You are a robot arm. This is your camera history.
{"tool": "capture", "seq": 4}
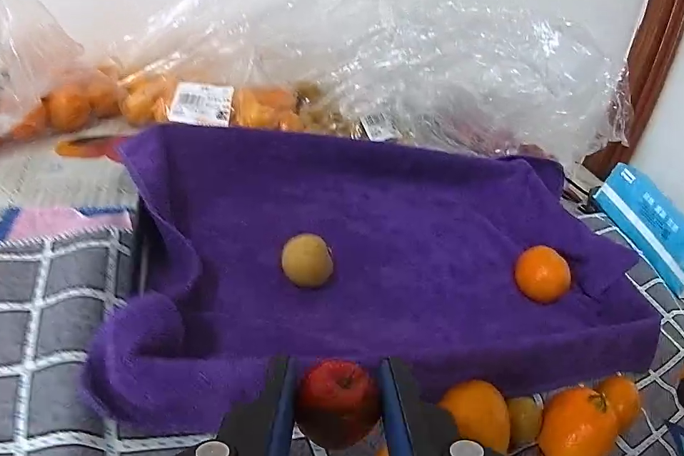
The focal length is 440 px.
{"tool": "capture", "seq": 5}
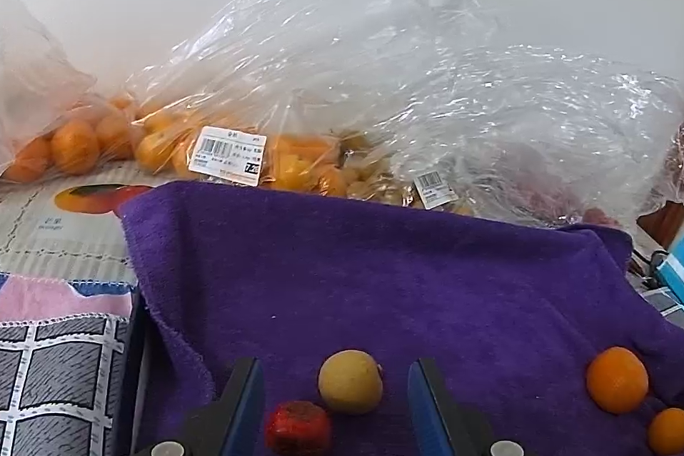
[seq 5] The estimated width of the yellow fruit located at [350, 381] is 2.7 cm.
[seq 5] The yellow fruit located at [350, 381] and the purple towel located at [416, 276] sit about 12.2 cm from each other.
